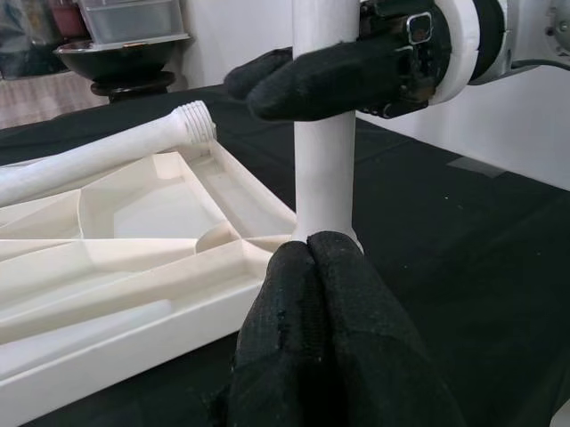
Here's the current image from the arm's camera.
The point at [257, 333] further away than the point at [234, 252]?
no
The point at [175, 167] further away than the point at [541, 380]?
yes
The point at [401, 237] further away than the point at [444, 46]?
yes
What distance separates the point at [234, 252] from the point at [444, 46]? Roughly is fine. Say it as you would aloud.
sixteen centimetres
